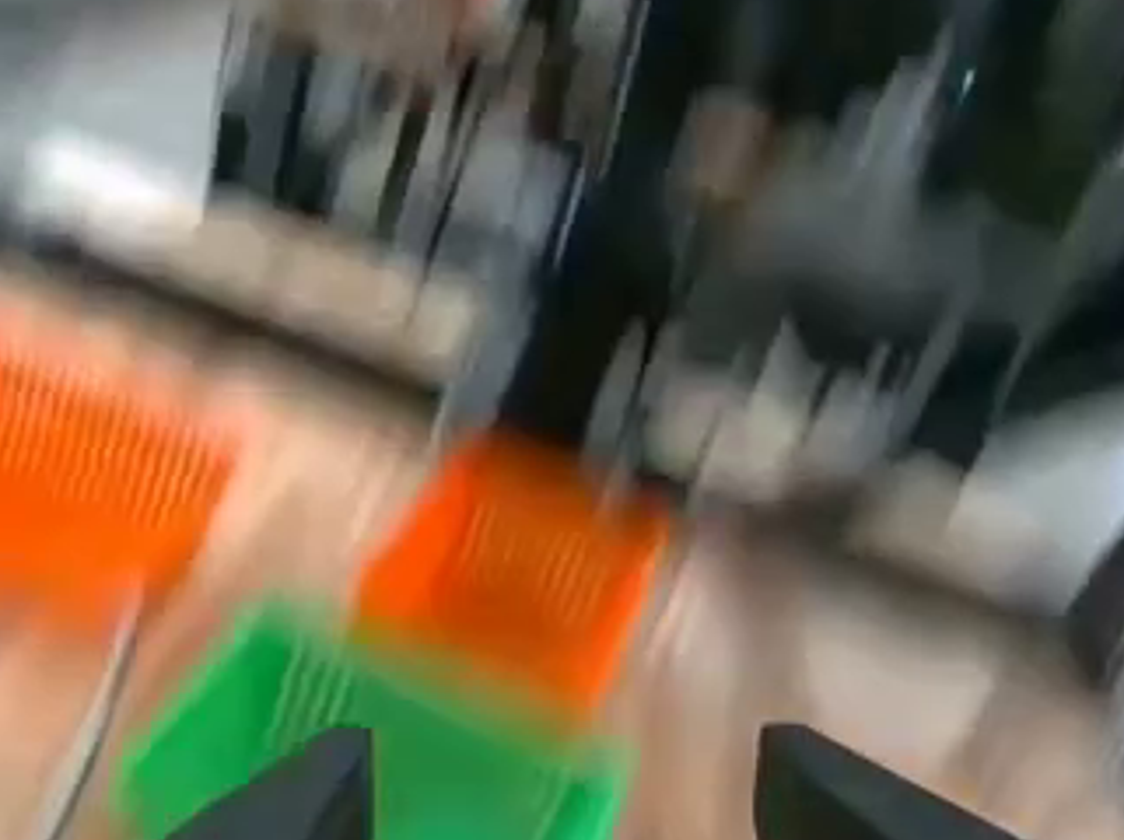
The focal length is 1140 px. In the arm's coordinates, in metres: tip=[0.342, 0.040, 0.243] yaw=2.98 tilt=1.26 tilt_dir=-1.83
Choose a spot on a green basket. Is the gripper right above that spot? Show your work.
Green basket: at (498, 796)
Going straight down, the gripper lands: below the picture
Gap right in the picture ≈ 0.067 m
Gap up in the picture ≈ 0.219 m
Picture right, in the arm's axes = (cos(yaw), sin(yaw)) = (cos(2.98), sin(2.98)) = (-0.987, 0.161)
Picture up, in the arm's axes = (-sin(yaw), cos(yaw)) = (-0.161, -0.987)
Move = gap right × picture right + gap up × picture up = 0.067 × (-0.987, 0.161) + 0.219 × (-0.161, -0.987) = (-0.101, -0.205) m
Goal = tip + move = (0.342, 0.040) + (-0.101, -0.205) = (0.241, -0.165) m
Length of the move = √((-0.101)² + (-0.205)²) = 0.229 m
Lined up (within 0.02 m)? 0.229 ≥ 0.02, so no
